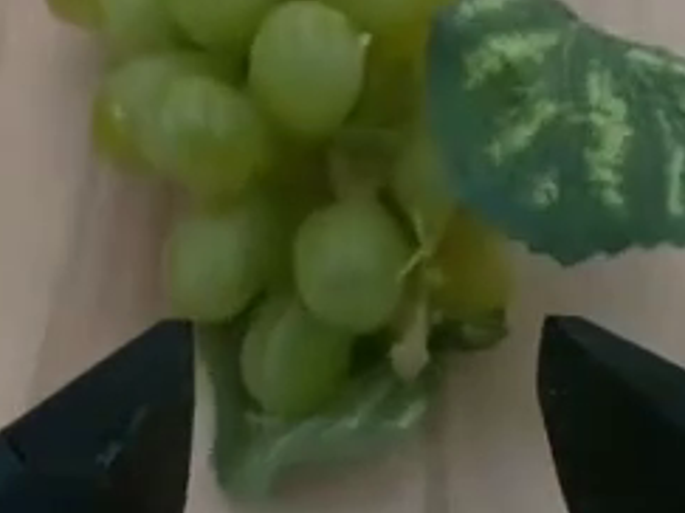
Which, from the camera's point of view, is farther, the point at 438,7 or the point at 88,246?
the point at 88,246

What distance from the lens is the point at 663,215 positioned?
112mm

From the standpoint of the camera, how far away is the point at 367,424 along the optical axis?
13.9 cm

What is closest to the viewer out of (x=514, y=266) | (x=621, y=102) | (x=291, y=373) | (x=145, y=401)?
(x=145, y=401)

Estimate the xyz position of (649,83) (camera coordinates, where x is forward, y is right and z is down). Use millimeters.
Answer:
(115, 38, -22)

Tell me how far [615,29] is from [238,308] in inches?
4.16

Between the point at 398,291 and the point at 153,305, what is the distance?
2.08 inches

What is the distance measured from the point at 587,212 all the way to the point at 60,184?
10.5cm

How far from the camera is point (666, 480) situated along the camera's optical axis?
3.17 inches

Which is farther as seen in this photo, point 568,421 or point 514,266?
point 514,266

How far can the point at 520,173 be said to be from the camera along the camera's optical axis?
11.1 cm

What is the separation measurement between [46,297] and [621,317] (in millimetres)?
102

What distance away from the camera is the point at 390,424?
0.462ft

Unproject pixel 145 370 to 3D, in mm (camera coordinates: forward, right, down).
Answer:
(88, -19, 11)

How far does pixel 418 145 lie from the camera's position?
12.8 cm

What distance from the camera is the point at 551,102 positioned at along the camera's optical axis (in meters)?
0.112

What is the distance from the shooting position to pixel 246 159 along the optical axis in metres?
0.130

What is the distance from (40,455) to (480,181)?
0.206 ft

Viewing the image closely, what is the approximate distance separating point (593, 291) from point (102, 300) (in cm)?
8.7

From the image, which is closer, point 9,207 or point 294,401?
point 294,401

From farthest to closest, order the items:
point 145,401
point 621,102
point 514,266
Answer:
1. point 514,266
2. point 621,102
3. point 145,401

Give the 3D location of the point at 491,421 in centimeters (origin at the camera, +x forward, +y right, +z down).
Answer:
(15.3, 2.4, 2.7)

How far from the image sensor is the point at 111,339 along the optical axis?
158 millimetres
